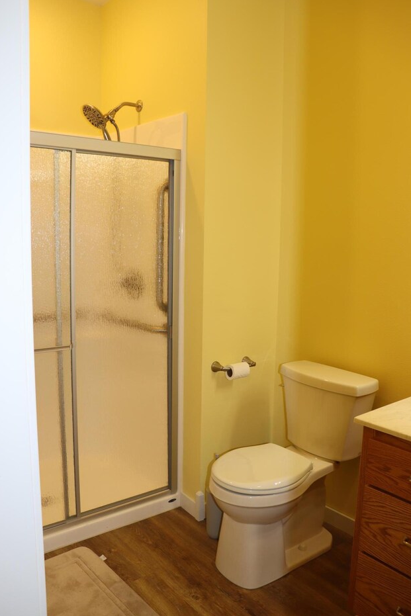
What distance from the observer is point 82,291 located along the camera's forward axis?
7.50 feet

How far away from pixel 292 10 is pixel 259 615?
272 cm

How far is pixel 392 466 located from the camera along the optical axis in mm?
1639

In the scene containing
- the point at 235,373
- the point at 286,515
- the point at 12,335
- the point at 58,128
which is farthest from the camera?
the point at 58,128

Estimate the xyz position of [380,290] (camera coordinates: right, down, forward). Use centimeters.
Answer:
(77, -8, 222)

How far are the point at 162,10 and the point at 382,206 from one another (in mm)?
1503

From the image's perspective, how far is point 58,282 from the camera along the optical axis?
2.20 m

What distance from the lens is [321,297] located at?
8.21 feet

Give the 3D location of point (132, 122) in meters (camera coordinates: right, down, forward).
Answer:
(-0.42, -1.07, 2.90)

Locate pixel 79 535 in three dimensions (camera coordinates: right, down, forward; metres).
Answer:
(-0.59, 1.07, 2.37)

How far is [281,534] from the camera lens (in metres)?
2.13

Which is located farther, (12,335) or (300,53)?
(300,53)

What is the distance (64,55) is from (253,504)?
278 cm

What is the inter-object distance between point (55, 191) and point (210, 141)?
2.47 feet

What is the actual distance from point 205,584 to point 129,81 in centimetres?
262

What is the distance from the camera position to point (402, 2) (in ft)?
6.64

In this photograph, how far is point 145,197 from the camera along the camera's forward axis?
7.99 feet

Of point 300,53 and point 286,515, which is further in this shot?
point 300,53

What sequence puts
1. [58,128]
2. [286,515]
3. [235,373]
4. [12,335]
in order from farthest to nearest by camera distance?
[58,128]
[235,373]
[286,515]
[12,335]

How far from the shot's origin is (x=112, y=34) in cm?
304

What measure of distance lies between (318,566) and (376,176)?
1.73m

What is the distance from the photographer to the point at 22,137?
66cm

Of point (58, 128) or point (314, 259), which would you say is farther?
point (58, 128)
